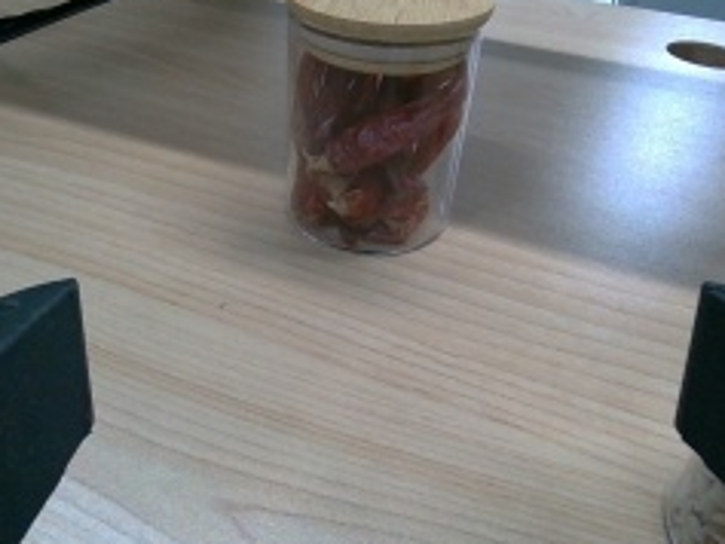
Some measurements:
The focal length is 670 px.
(1) Depth-wise, pixel [677, 120] or pixel [564, 508]: which comes first?
Solution: pixel [564, 508]
(2) Could you work out the distance between pixel [237, 307] and pixel [564, 508]? [centimeters] Digits only.
Solution: 11.5
(3) Identify whichever of pixel [160, 13] and pixel [490, 87] lies farther from the camera.
Solution: pixel [160, 13]
(4) How much distance separates the camera from pixel [114, 438]? [centimeters] Digits only.
Solution: 17.4
(5) Who's closer to the camera, pixel [237, 307] or pixel [481, 487]?
Solution: pixel [481, 487]
